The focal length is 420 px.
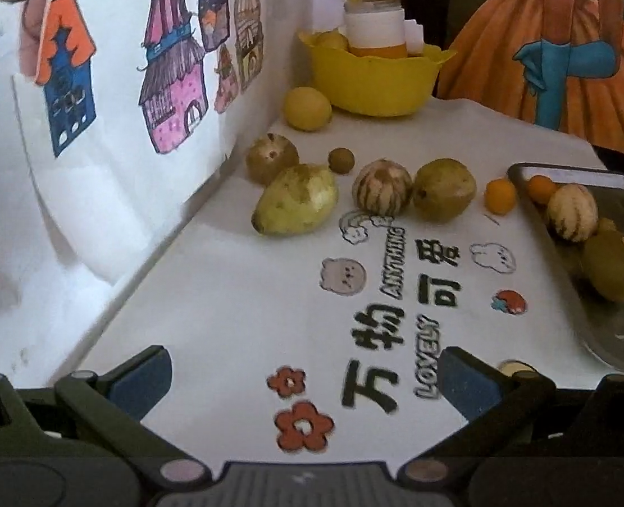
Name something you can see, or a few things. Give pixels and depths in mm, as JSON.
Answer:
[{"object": "lemon", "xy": [308, 108], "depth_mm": 482}, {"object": "brown round fruit", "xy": [273, 158], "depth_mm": 379}, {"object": "yellow bowl", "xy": [374, 76], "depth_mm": 482}, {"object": "striped melon", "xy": [572, 212], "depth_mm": 329}, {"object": "yellow-green pear-shaped fruit", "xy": [295, 200], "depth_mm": 309}, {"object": "green round fruit", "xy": [445, 190], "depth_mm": 327}]

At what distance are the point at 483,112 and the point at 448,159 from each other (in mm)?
351

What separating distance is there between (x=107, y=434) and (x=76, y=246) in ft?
0.51

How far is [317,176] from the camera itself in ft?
1.04

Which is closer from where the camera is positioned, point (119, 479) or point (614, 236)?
point (119, 479)

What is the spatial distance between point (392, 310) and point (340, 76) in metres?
0.35

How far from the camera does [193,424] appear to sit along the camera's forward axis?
7.86 inches

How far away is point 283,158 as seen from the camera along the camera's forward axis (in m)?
0.38

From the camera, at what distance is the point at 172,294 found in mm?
270

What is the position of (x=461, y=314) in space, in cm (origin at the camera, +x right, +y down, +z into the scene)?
(10.4, 4.3, 27.6)

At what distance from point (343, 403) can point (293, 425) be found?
1.21 inches

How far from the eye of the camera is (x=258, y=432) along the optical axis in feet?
0.66

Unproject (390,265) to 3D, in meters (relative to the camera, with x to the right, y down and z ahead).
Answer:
(0.060, 0.010, 0.315)

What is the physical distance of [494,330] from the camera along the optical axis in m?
0.27

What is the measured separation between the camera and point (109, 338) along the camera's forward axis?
0.23 metres

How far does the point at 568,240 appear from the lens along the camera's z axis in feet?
1.13

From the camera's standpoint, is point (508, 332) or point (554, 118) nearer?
point (508, 332)

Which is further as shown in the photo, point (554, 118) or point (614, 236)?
point (554, 118)
